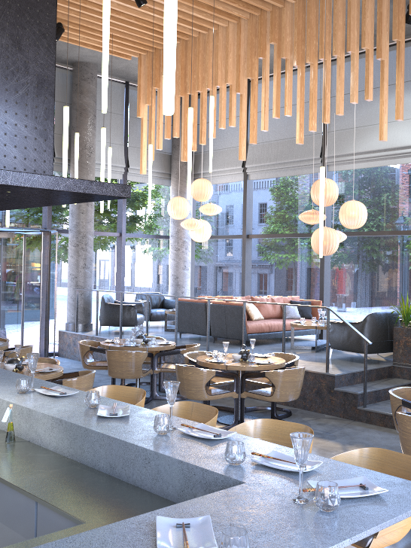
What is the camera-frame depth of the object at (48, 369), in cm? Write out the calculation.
Edges: (35, 370), (61, 368)
Real span parallel to the image plane ≈ 27.3 cm
Span in the image = √((61 - 35)² + (370 - 368)²) = 26 px
Focal length ≈ 670 px
Depth = focal length × real span / span in the image = 670 × 27.3 / 26 = 703.5 cm
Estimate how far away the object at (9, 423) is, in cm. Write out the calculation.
Edges: (9, 404), (12, 443)
Real span parallel to the image plane ≈ 21.1 cm
Span in the image = √((12 - 9)² + (443 - 404)²) = 39 px
Depth = focal length × real span / span in the image = 670 × 21.1 / 39 = 362.5 cm
